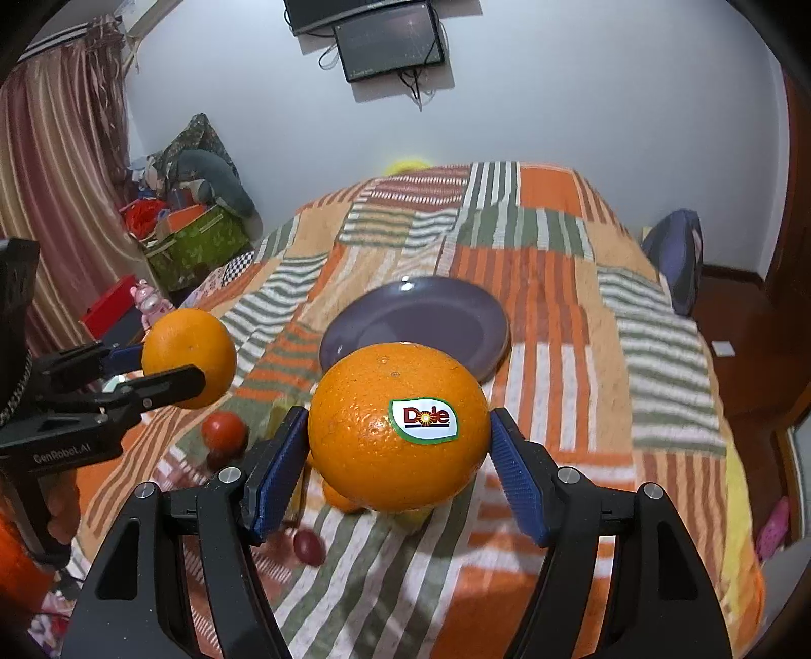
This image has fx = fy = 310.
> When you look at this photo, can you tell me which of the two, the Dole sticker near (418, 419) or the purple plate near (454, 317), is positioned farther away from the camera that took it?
The purple plate
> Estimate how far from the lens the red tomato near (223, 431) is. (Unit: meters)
0.253 meters
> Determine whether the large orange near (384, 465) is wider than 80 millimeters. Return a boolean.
False
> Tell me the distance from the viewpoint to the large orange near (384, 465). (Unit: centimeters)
8.6 centimeters
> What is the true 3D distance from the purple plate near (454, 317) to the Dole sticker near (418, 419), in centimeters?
24.9 centimeters
